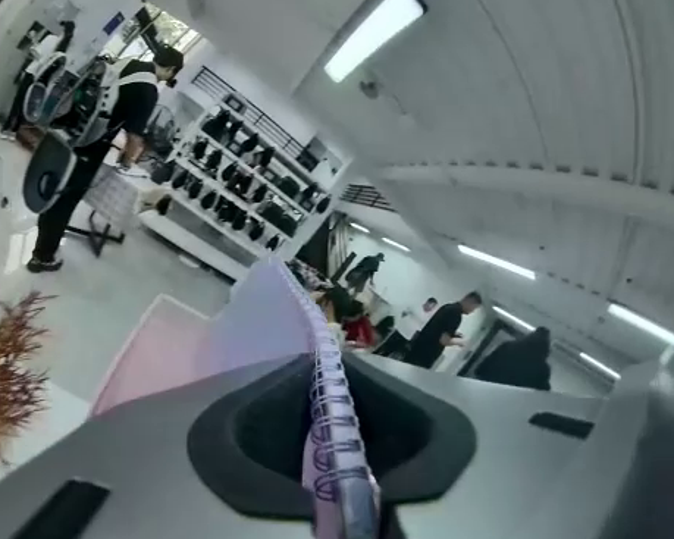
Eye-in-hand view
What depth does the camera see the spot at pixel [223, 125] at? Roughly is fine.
2.1m
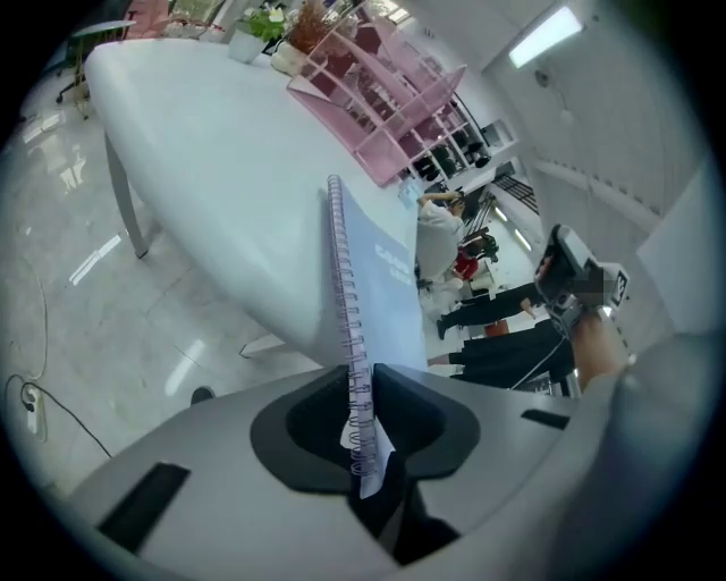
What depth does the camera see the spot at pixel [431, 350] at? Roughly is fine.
2.1m
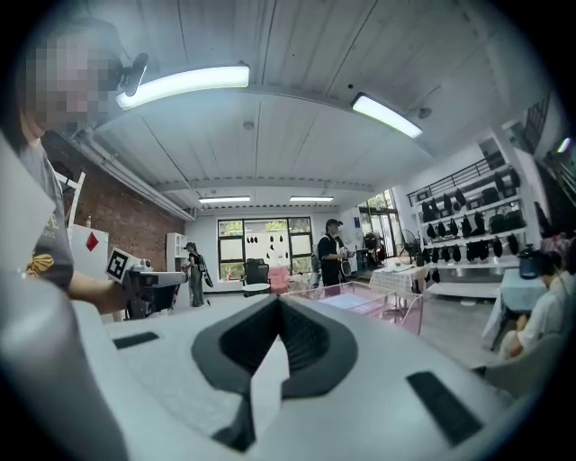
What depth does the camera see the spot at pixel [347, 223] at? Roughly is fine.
5.0m
